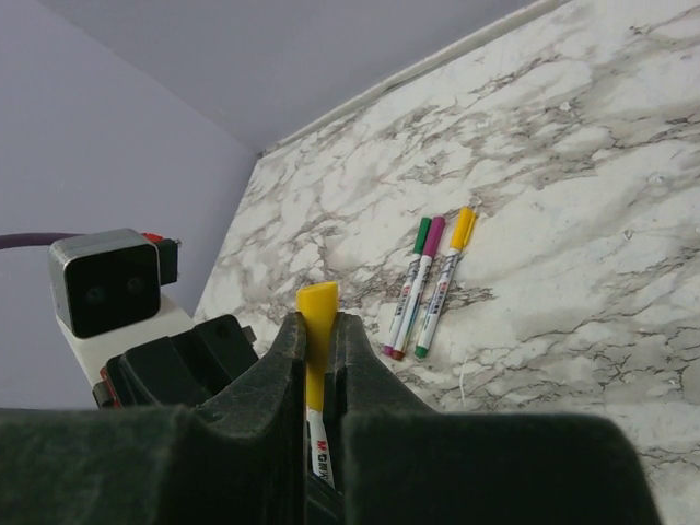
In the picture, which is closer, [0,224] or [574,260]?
[574,260]

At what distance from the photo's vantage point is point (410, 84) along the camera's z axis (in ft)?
2.050

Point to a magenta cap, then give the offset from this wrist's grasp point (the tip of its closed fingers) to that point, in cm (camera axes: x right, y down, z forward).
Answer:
(434,232), offset (8.7, -4.8, 29.6)

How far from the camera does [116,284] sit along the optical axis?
0.705 ft

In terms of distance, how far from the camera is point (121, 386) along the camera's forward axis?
19.6 centimetres

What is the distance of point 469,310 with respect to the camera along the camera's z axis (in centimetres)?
38.7

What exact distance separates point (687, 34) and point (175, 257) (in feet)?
1.338

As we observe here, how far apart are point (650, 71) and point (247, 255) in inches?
21.85

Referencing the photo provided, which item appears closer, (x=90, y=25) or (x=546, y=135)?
(x=546, y=135)

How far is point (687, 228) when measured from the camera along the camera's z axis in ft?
0.974

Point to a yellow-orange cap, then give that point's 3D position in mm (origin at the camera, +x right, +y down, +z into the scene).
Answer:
[463, 226], at (101, -32, 425)

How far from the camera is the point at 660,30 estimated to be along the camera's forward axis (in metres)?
0.383

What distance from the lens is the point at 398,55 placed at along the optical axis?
654mm

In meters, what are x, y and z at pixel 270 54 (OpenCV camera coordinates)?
(-0.119, -0.312, 0.709)

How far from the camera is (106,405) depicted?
7.84 inches

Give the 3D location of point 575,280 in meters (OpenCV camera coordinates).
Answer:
(0.159, 0.013, 0.334)

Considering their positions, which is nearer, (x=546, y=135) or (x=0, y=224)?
(x=546, y=135)

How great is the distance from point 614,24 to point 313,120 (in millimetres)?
502

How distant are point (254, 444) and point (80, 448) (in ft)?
0.052
